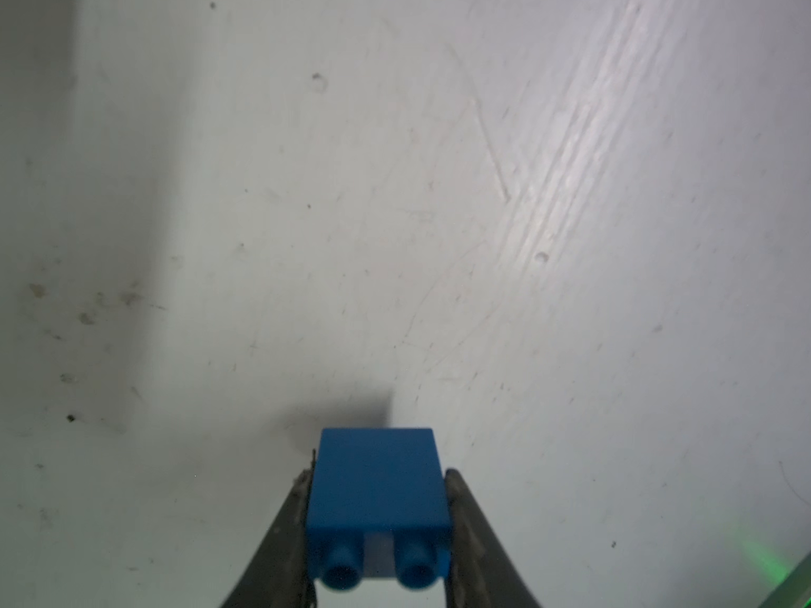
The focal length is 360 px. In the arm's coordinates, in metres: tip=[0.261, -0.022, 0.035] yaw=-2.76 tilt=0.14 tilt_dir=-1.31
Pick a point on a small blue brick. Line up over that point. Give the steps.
Small blue brick: pixel (377, 501)
Where the gripper would land: (381, 488)
Error right in the image: about -0.001 m
Error up in the image: about 0.012 m (measured parallel to the ground, though from here the point appears below the landing spot)
Image right, in the arm's axes = (cos(yaw), sin(yaw)) = (cos(-2.76), sin(-2.76)) = (-0.928, -0.372)
Image up, in the arm's axes = (-sin(yaw), cos(yaw)) = (0.372, -0.928)
Move = error right * image right + error up * image up = -0.001 * (-0.928, -0.372) + 0.012 * (0.372, -0.928) = (0.005, -0.011) m
Target = tip + move = (0.261, -0.022) + (0.005, -0.011) = (0.266, -0.033) m
Length of the move = sqrt(0.005^2 + (-0.011)^2) = 0.012 m
Lined up before moving (within 0.02 m)? 0.012 < 0.02, so yes
